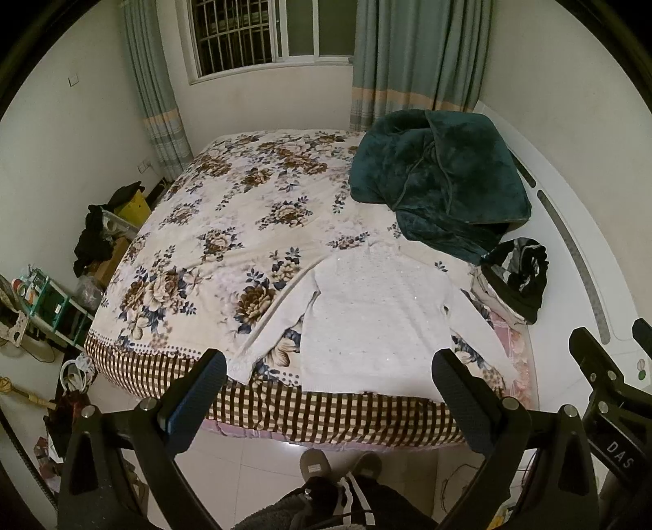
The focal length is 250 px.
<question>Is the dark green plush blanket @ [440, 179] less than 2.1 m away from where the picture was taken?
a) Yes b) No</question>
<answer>a)</answer>
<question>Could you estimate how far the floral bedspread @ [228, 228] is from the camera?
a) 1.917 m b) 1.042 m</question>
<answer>b)</answer>
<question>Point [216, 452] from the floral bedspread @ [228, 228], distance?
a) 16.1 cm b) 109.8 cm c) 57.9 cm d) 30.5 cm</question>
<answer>b)</answer>
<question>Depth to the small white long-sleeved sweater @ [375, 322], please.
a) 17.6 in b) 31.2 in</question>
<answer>b)</answer>
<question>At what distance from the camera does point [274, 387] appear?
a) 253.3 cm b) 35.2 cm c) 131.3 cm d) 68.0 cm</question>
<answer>d)</answer>
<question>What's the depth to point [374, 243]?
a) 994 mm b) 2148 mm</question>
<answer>a)</answer>
